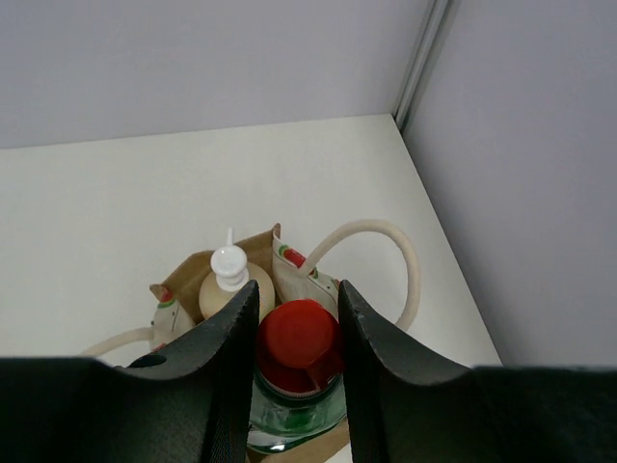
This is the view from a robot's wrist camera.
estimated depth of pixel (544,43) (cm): 39
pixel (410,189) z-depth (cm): 62
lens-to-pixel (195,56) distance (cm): 53
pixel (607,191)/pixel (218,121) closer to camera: pixel (607,191)
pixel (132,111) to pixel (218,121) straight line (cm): 13
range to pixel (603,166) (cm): 34
